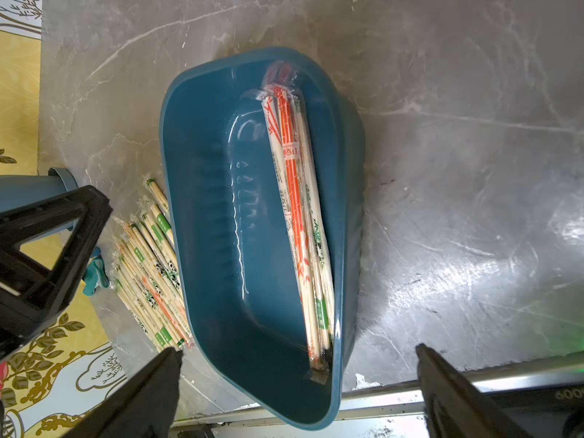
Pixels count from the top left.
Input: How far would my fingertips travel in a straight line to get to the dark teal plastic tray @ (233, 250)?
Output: It's 0.182 meters.
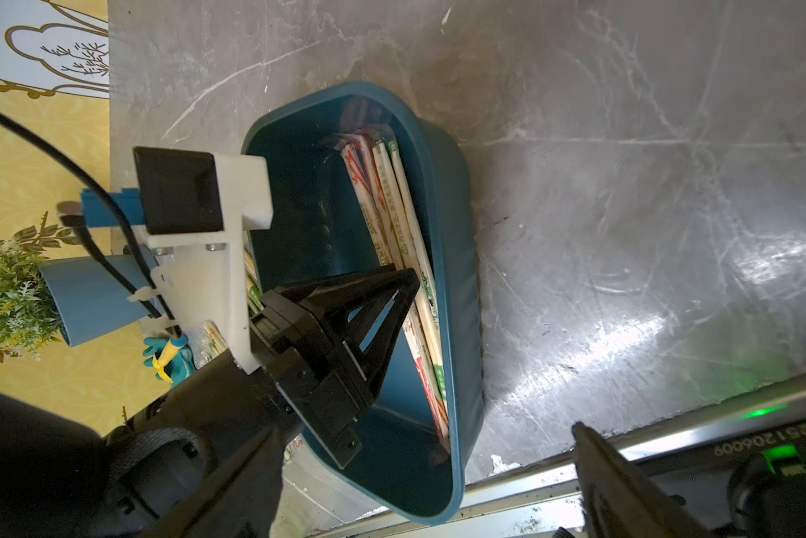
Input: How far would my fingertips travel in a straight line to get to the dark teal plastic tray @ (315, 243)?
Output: It's 0.188 meters.
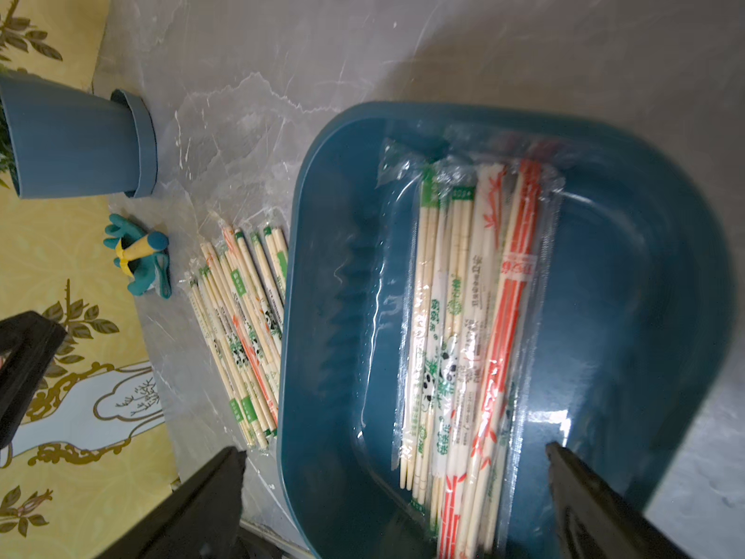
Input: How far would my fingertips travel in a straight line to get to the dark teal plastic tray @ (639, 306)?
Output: It's 0.120 meters.
